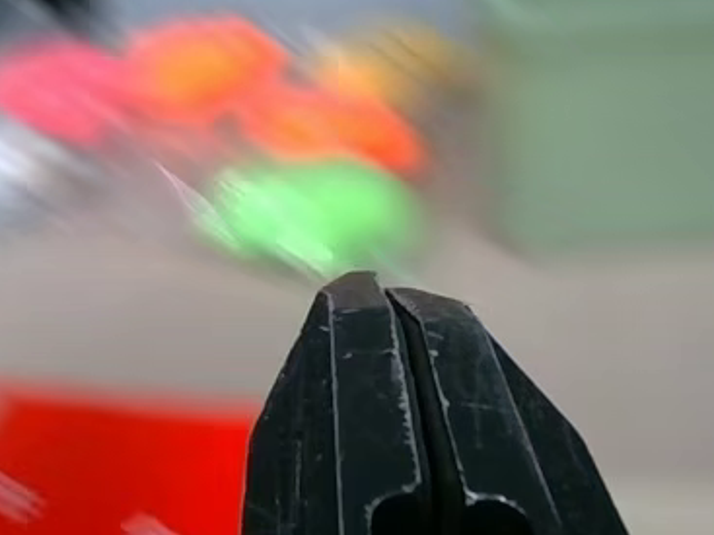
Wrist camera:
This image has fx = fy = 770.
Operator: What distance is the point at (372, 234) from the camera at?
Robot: Estimated at 14.4 inches.
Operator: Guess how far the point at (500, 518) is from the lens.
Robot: 2.4 inches.
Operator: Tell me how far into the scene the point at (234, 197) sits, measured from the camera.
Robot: I'd estimate 15.2 inches.
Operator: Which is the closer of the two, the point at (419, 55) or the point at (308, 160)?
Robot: The closer one is the point at (308, 160).
